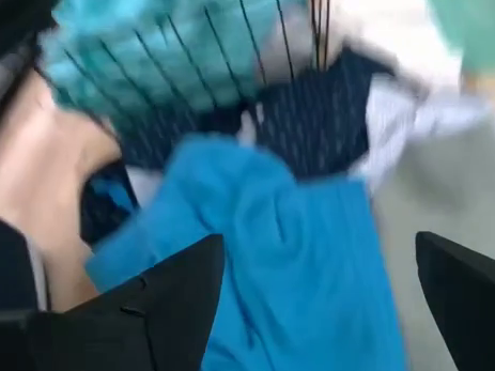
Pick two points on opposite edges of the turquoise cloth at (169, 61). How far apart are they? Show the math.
Physical size ≈ 18.8 cm
Edge pixels: (44, 61), (257, 61)
Size in the image = 257 − 44 = 213 px
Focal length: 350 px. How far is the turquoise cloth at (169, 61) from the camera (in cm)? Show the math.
Depth = focal length × physical size ÷ size in the image = 350 × 18.8 ÷ 213 = 30.9 cm
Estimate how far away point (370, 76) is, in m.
0.274
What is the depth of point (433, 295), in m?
0.095
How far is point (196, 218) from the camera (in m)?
0.266
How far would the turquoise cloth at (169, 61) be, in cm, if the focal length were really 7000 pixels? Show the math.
Depth = focal length × physical size ÷ size in the image = 7000 × 18.8 ÷ 213 = 617.8 cm
